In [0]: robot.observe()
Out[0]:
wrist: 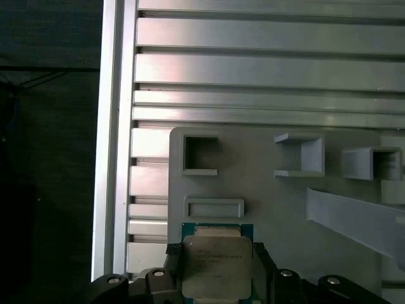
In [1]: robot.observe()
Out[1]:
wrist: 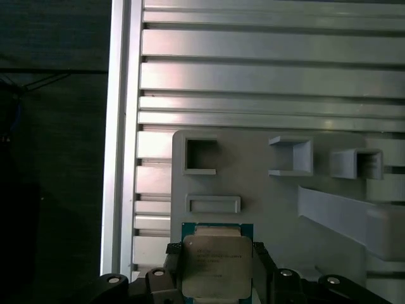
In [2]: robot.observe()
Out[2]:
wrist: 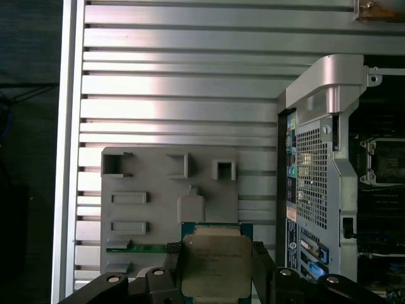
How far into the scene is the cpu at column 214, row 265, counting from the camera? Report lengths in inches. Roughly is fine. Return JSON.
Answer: {"result_in": 6}
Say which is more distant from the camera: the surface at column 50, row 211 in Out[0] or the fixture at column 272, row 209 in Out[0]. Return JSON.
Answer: {"result": "surface at column 50, row 211 in Out[0]"}
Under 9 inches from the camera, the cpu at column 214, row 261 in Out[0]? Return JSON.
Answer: {"result": true}
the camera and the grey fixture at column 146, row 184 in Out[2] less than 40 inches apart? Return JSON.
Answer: {"result": true}
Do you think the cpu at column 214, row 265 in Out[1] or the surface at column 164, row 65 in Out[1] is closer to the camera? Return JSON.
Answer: {"result": "cpu at column 214, row 265 in Out[1]"}
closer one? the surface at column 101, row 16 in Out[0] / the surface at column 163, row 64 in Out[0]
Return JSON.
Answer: {"result": "surface at column 163, row 64 in Out[0]"}
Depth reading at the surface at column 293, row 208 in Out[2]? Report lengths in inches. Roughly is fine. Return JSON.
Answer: {"result_in": 14}
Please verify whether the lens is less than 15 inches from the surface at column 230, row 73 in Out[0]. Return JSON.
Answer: {"result": true}
